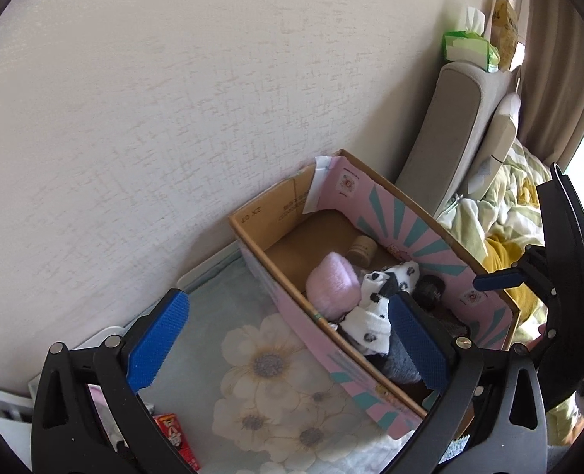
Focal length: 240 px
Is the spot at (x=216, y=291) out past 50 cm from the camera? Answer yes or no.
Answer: no
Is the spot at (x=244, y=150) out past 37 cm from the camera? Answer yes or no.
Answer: no
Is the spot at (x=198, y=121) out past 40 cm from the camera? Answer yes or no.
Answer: no
